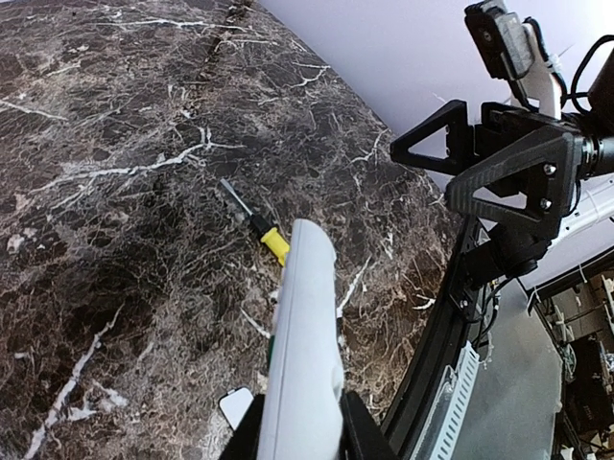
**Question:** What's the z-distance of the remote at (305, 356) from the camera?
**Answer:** 81 mm

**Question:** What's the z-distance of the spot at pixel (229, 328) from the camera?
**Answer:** 252 mm

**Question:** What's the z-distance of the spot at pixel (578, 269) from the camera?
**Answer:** 553 mm

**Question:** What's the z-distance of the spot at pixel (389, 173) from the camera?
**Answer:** 518 mm

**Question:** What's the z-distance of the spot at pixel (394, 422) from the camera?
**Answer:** 292 mm

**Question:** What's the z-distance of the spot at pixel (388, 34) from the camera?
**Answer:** 573 mm

